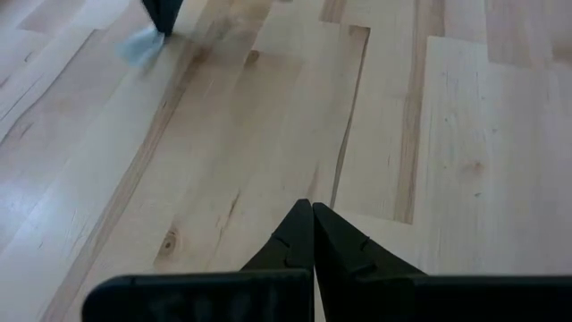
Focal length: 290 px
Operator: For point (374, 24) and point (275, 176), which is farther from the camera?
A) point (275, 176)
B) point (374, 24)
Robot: B)
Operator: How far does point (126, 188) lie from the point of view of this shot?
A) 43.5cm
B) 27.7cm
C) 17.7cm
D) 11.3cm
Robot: C)
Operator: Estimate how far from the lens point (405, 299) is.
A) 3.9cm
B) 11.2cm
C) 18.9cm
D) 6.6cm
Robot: A)
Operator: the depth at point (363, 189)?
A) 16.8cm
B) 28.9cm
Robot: A)
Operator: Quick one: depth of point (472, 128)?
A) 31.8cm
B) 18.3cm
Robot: B)
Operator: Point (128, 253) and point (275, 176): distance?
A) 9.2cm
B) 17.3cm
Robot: A)
